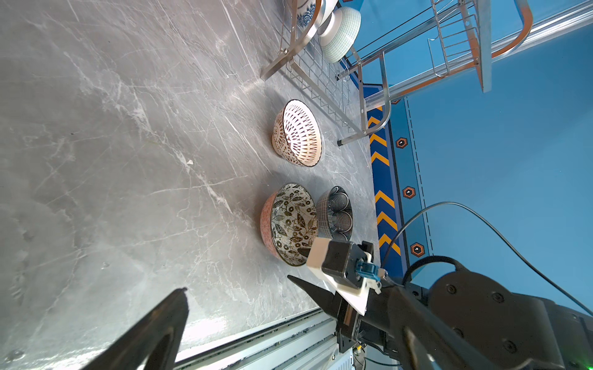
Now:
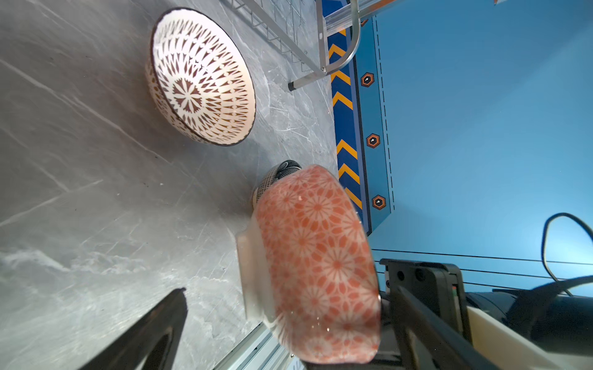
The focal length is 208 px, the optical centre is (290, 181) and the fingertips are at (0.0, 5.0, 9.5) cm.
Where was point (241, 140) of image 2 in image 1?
[313, 165]
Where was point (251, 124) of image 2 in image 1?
[318, 158]
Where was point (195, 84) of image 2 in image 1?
[288, 135]
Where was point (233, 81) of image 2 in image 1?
[309, 135]
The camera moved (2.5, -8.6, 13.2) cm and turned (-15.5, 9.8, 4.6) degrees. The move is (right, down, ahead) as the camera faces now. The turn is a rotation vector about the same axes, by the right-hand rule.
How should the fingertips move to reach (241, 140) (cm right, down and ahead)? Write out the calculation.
In image 1: (313, 165)
Lens distortion: small
Without the rotation = (313, 165) rotated by (15.5, -9.8, -4.6) degrees = (274, 105)
Disparity in y = 105 - 140 = -35 px
Pixels from centre = 105 - 181 = -76 px
Depth = (focal length * move down - pixels from centre * move ahead) / disparity = (208 * (-8.6) - (-76) * 13.2) / (-35) = (-1788.8 - (-1003.2)) / (-35) = -785.6 / (-35) = 22.4 cm
Right of the camera ~ -5.3 cm
Down from the camera ~ -4.3 cm
From the fingertips = (right, down, depth) - fingertips = (-5.3, -4.3, 22.4) - (0.0, 5.0, 9.5) = (-5.3, -9.3, 12.9) cm
Would closing now pinch that exact spot? no
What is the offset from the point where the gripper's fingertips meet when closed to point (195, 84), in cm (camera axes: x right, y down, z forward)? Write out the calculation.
In image 1: (288, 135)
Lens distortion: small
Without the rotation = (288, 135) rotated by (15.5, -9.8, -4.6) degrees = (243, 71)
Disparity in x = 243 - 195 = 48 px
Pixels from centre = 243 - 290 = -47 px
Depth = (focal length * move right - pixels from centre * move ahead) / disparity = (208 * 2.5 - (-47) * 13.2) / 48 = (520 - (-620.4)) / 48 = 1140.4 / 48 = 23.8 cm
Right of the camera ~ -10.9 cm
Down from the camera ~ -10.5 cm
From the fingertips = (right, down, depth) - fingertips = (-10.9, -10.5, 23.8) - (0.0, 5.0, 9.5) = (-10.9, -15.5, 14.3) cm
Would closing now pinch that exact spot? no
